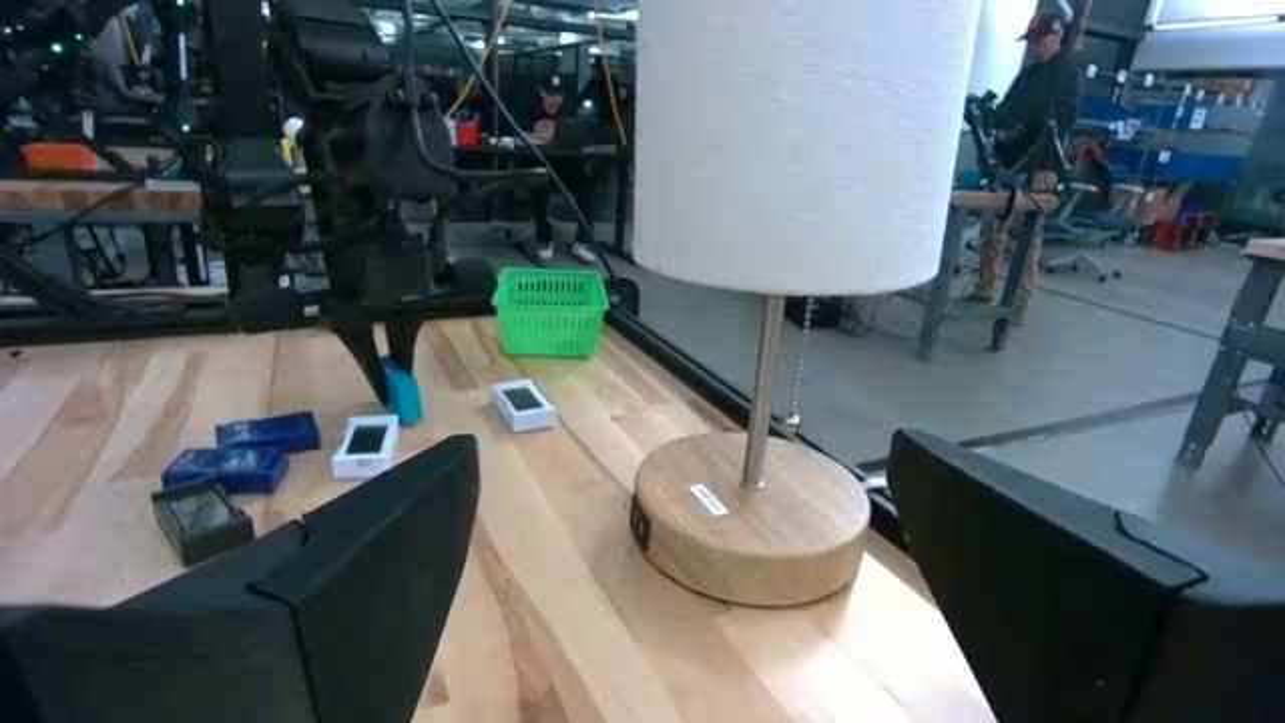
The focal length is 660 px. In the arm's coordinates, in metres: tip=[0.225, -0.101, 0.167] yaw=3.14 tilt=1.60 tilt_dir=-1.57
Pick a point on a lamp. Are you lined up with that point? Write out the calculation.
Lamp: at (800, 93)
Where the gripper would land if lowered straight down: below the picture
Error right in the picture ≈ 0.049 m
Error up in the picture ≈ 0.175 m
Picture right, in the arm's axes = (cos(yaw), sin(yaw)) = (cos(3.14), sin(3.14)) = (-1.000, 0.002)
Picture up, in the arm's axes = (-sin(yaw), cos(yaw)) = (-0.002, -1.000)
Move = error right × picture right + error up × picture up = 0.049 × (-1.000, 0.002) + 0.175 × (-0.002, -1.000) = (-0.049, -0.175) m
Goal = tip + move = (0.225, -0.101) + (-0.049, -0.175) = (0.176, -0.276) m
Length of the move = √((-0.049)² + (-0.175)²) = 0.182 m
Lined up (within 0.02 m)? 0.182 ≥ 0.02, so no
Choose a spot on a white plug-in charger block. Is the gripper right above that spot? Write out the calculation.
White plug-in charger block: at (368, 448)
Where the gripper would land if lowered straight down: below the picture
Error right in the picture ≈ -0.184 m
Error up in the picture ≈ 0.301 m
Picture right, in the arm's axes = (cos(yaw), sin(yaw)) = (cos(3.14), sin(3.14)) = (-1.000, 0.002)
Picture up, in the arm's axes = (-sin(yaw), cos(yaw)) = (-0.002, -1.000)
Move = error right × picture right + error up × picture up = -0.184 × (-1.000, 0.002) + 0.301 × (-0.002, -1.000) = (0.183, -0.301) m
Goal = tip + move = (0.225, -0.101) + (0.183, -0.301) = (0.408, -0.402) m
Length of the move = √(0.183² + (-0.301)²) = 0.352 m
Lined up (within 0.02 m)? 0.352 ≥ 0.02, so no
